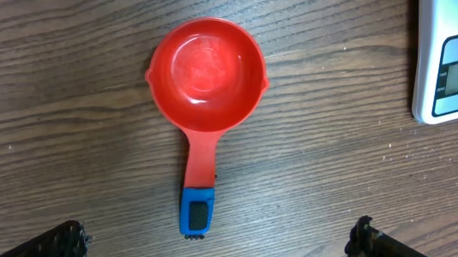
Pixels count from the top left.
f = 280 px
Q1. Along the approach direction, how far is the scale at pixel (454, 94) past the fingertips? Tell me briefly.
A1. 11.5 centimetres from the fingertips.

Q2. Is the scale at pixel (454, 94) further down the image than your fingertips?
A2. No.

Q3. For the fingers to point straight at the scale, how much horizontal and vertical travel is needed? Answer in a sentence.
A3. Shift 16.2 centimetres to the right and 1.5 centimetres up.

